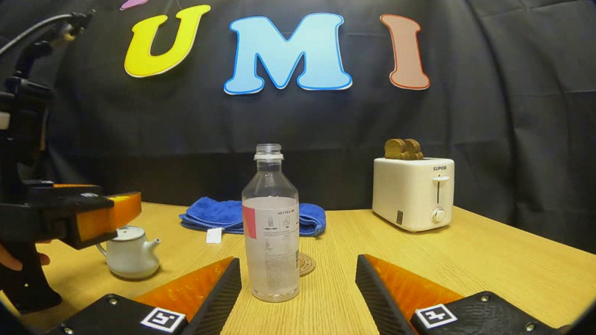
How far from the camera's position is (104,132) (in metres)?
0.577

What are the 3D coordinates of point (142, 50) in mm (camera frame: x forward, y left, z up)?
(551, 507, 426)

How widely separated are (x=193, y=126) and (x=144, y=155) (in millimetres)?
201

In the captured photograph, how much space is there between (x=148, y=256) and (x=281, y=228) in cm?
19.3

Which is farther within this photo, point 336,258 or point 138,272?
point 336,258

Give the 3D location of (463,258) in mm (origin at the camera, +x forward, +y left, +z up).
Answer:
(269, -252, -160)

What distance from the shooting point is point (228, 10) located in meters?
0.576

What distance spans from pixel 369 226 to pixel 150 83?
29.65 inches

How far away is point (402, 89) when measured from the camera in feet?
1.932

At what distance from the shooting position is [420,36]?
0.573 m

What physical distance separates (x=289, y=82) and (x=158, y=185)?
1.687ft

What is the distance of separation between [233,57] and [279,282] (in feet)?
2.061

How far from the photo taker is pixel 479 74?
1.860 feet

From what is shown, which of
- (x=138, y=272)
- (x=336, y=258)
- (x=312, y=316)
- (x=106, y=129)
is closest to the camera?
(x=312, y=316)

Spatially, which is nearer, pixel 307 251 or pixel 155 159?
pixel 307 251

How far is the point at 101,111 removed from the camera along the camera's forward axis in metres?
0.556

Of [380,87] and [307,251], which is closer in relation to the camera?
[307,251]

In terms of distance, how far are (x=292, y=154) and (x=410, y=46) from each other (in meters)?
0.529

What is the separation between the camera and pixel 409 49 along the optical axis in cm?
57.7

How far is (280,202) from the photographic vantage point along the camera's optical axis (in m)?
0.213

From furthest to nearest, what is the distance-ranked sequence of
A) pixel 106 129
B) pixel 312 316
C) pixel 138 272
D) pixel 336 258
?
pixel 106 129
pixel 336 258
pixel 138 272
pixel 312 316

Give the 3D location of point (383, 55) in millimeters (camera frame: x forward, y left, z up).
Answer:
(580, -249, 368)

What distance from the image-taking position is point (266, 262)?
0.214m
